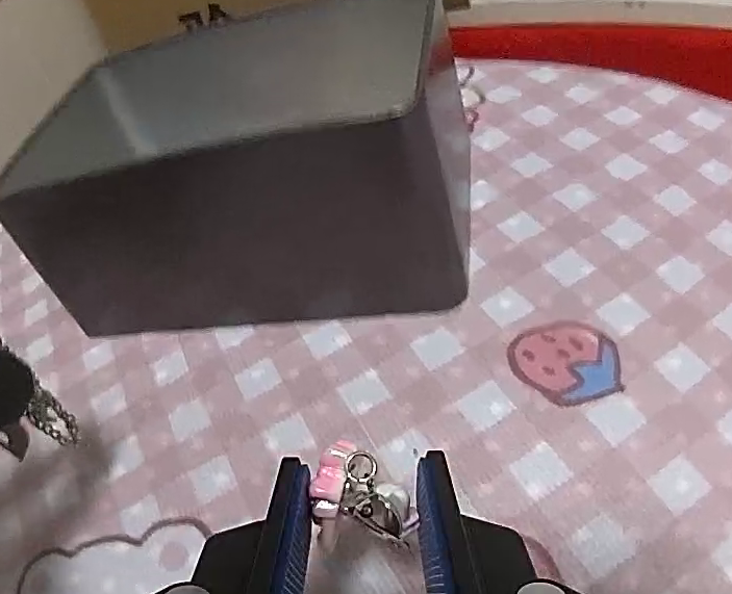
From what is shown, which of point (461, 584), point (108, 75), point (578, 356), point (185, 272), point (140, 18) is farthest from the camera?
point (140, 18)

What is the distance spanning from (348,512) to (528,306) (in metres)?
0.091

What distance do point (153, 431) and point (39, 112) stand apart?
2.753ft

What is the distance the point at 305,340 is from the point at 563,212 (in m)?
0.095

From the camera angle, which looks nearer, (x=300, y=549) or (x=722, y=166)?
(x=300, y=549)

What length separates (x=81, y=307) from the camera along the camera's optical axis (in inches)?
8.38

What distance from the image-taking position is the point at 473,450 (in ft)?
0.514

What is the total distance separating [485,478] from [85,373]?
0.144m

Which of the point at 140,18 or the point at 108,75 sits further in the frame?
the point at 140,18

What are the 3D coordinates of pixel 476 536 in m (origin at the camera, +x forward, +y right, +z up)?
(0.094, 0.017, -0.037)

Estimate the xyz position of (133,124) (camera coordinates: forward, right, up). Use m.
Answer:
(0.261, -0.100, 0.076)

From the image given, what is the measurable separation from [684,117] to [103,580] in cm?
26.0

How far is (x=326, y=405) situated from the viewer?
178 mm

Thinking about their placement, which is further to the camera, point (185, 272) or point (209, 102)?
point (209, 102)

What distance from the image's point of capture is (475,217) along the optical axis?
21.6cm

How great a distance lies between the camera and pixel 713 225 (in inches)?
7.35

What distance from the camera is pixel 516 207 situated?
0.705 ft

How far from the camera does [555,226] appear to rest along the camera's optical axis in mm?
204

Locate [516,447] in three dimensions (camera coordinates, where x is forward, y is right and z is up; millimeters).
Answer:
(154, 38, -37)

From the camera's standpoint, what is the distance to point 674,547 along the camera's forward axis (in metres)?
0.125

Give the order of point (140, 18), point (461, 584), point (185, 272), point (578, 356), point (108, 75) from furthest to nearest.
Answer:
point (140, 18) > point (108, 75) > point (185, 272) > point (578, 356) > point (461, 584)

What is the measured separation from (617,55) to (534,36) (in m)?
0.156

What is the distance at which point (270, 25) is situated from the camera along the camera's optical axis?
22.3 cm
